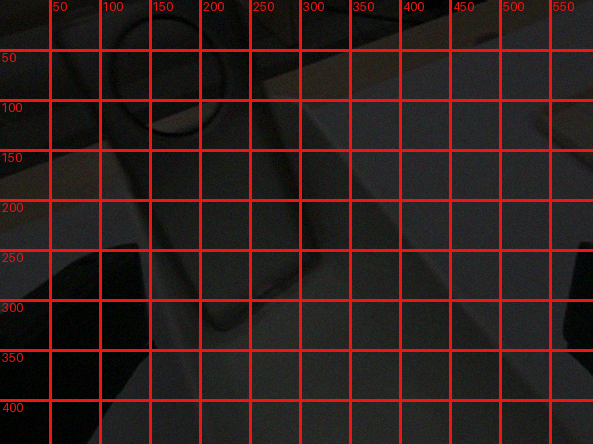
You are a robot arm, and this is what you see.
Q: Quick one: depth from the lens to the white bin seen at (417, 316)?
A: 18.3 centimetres
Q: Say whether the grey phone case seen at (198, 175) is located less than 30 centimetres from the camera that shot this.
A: yep
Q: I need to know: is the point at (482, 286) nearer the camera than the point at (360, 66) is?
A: yep
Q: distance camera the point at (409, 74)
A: 39.9 centimetres
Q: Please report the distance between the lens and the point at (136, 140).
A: 19.5 centimetres
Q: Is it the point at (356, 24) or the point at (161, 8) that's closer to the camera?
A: the point at (161, 8)
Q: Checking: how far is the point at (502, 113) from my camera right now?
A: 35.0 centimetres
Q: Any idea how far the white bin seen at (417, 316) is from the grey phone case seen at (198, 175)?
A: 12.2 centimetres
